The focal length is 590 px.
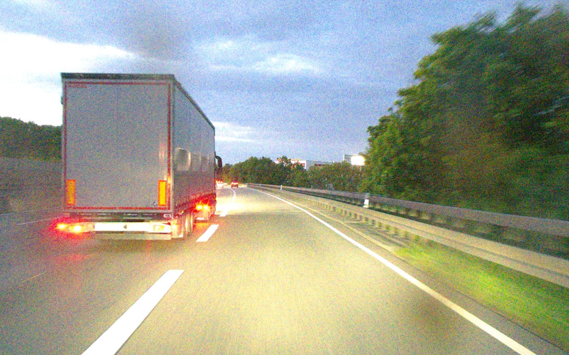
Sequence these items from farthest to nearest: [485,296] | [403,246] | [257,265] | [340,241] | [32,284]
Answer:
[340,241] > [403,246] > [257,265] > [32,284] > [485,296]

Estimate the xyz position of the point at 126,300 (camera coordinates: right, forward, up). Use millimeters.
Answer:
(-2116, 7775, -1569)

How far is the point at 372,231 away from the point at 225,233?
15.5 feet

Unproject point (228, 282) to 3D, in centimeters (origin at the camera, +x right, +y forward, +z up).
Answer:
(-89, 933, -161)

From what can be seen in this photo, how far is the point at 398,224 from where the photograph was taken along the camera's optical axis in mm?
16086

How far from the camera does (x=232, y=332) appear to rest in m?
6.12

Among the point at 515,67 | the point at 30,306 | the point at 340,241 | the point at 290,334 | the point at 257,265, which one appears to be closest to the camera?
the point at 290,334

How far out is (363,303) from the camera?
25.6 ft

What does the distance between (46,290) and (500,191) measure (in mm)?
14425

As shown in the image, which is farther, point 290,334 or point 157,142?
point 157,142

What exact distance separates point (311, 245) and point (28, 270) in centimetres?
704

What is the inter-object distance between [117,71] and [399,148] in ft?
77.5

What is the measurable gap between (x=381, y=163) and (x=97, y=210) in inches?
1032

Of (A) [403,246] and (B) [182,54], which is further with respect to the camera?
(A) [403,246]

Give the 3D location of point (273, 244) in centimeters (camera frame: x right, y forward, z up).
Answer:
(-28, 1526, -168)

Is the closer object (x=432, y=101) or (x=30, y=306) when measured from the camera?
(x=30, y=306)

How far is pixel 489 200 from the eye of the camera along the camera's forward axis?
1951cm

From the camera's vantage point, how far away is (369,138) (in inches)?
1546

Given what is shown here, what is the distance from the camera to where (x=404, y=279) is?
981 cm

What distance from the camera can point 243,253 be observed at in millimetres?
13264

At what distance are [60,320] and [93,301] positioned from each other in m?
1.13

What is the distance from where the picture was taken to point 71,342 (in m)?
5.69

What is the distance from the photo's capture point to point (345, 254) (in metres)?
13.2
